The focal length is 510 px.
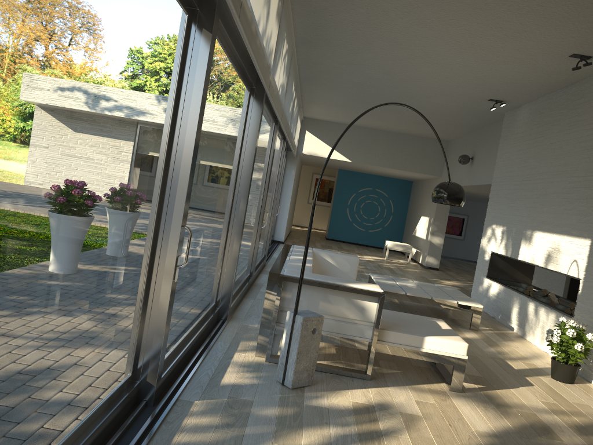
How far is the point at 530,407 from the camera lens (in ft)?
12.2

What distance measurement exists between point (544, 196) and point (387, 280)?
2190mm

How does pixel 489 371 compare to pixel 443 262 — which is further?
pixel 443 262

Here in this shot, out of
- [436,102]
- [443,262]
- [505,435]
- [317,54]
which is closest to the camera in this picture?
[505,435]

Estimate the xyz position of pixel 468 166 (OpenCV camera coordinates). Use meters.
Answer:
(3.40, -0.99, 10.16)

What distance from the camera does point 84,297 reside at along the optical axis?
195 centimetres

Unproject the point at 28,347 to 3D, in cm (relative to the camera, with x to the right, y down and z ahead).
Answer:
(-83, 41, 159)

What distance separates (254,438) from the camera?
8.45 feet

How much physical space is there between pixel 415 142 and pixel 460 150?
1401mm

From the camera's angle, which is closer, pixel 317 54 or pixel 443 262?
pixel 317 54

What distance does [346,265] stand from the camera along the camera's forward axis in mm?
5766

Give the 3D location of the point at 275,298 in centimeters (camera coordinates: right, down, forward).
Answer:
(-16, 61, 380)

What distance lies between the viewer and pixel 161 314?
9.01 feet

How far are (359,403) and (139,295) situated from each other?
1571 mm

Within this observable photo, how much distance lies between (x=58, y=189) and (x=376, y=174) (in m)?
13.9

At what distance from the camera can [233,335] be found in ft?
13.9

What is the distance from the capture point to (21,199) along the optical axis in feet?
4.65

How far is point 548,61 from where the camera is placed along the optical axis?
212 inches

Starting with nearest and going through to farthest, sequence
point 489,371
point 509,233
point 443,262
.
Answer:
point 489,371 → point 509,233 → point 443,262

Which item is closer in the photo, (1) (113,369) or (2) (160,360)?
(1) (113,369)

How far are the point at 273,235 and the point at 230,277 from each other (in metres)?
7.67

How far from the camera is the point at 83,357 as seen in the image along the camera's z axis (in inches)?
80.5

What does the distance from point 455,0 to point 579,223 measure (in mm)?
2677
